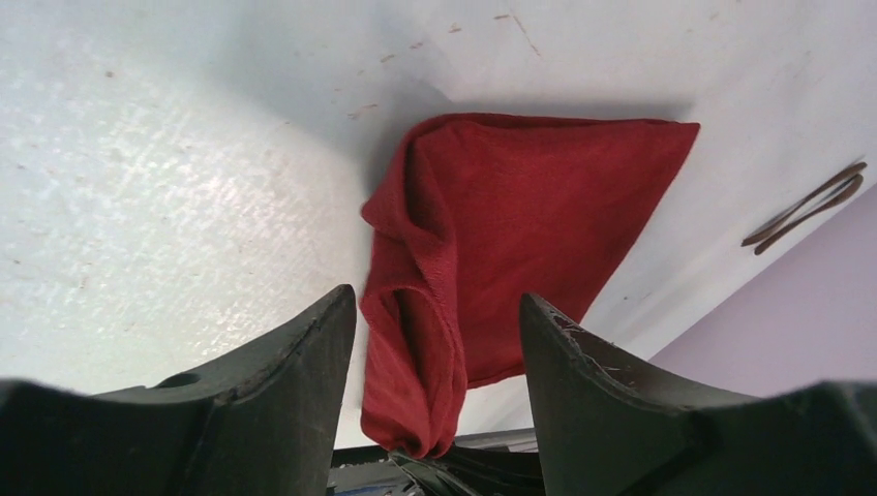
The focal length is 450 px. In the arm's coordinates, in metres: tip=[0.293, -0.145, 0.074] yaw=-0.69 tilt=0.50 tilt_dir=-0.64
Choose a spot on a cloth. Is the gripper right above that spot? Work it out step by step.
Cloth: pixel (507, 212)
Where the gripper would land: (373, 207)
Error right in the picture ≈ 0.070 m
Error up in the picture ≈ -0.037 m
Picture right, in the arm's axes = (cos(yaw), sin(yaw)) = (cos(-0.69), sin(-0.69)) = (0.771, -0.637)
Picture up, in the arm's axes = (-sin(yaw), cos(yaw)) = (0.637, 0.771)
Move = error right × picture right + error up × picture up = 0.070 × (0.771, -0.637) + (-0.037) × (0.637, 0.771) = (0.030, -0.073) m
New position = tip + move = (0.293, -0.145) + (0.030, -0.073) = (0.323, -0.218) m
Distance to move = √(0.030² + (-0.073)²) = 0.079 m
Lined up (within 0.02 m)? 0.079 ≥ 0.02, so no
